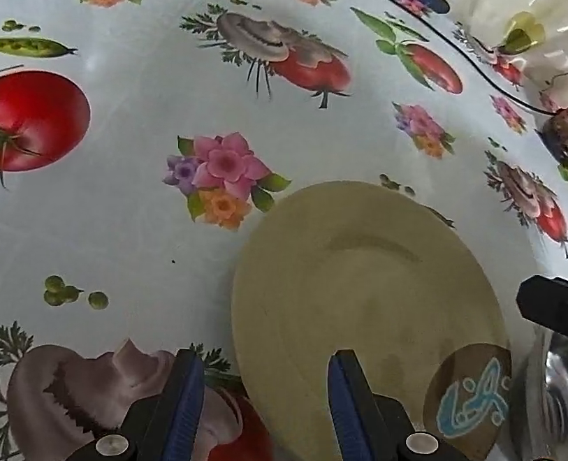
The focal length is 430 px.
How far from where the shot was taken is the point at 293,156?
225 mm

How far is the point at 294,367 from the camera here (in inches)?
6.06

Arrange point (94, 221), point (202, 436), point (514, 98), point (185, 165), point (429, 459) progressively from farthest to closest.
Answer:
point (514, 98) > point (185, 165) > point (94, 221) > point (202, 436) > point (429, 459)

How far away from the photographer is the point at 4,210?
14.8 cm

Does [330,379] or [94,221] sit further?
[94,221]

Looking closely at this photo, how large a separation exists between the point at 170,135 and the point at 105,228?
61 mm

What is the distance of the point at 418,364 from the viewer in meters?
0.183

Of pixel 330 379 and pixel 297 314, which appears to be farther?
pixel 297 314

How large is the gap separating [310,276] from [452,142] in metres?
0.195

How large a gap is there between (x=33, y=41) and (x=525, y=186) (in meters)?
0.382

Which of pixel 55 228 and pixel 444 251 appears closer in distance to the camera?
pixel 55 228

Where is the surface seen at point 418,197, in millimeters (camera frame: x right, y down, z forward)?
(82, -21, 253)

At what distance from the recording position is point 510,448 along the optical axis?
0.190 metres

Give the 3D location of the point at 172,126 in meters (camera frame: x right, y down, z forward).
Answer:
(-0.055, -0.052, 0.203)

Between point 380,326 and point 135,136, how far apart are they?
0.143 m

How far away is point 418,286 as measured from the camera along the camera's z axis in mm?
205

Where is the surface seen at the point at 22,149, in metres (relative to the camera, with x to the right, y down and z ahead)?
(-0.115, -0.037, 0.163)

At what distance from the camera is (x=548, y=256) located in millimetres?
296

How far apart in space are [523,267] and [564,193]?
0.554 ft

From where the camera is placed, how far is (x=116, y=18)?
23.0cm

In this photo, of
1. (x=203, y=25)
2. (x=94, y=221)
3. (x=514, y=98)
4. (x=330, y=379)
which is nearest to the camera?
(x=330, y=379)

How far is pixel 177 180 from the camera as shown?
189 millimetres

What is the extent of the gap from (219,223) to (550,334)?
175 millimetres
